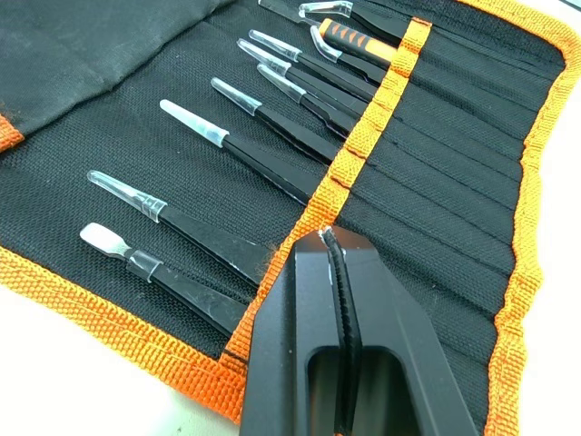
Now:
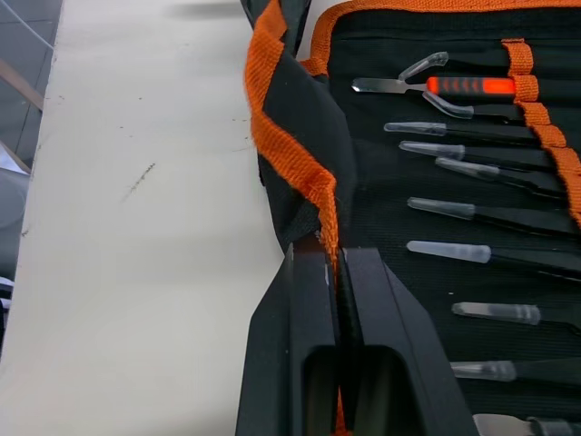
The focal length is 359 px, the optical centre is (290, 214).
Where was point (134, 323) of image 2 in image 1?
out of view
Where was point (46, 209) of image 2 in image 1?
out of view
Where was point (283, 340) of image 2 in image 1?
on the gripper
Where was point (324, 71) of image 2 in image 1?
out of view
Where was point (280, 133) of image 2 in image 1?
out of view
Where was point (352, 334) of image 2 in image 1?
on the gripper
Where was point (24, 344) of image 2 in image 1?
out of view
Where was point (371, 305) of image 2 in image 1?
on the gripper
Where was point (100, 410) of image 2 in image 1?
out of view
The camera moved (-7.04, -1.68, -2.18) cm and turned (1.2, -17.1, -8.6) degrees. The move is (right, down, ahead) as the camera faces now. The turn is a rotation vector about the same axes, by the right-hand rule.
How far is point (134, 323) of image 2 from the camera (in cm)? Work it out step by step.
In image 1: out of view, so can't triangulate
Depth ≈ 12.3 cm
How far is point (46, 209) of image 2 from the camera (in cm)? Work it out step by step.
In image 1: out of view, so can't triangulate
Depth ≈ 15.6 cm
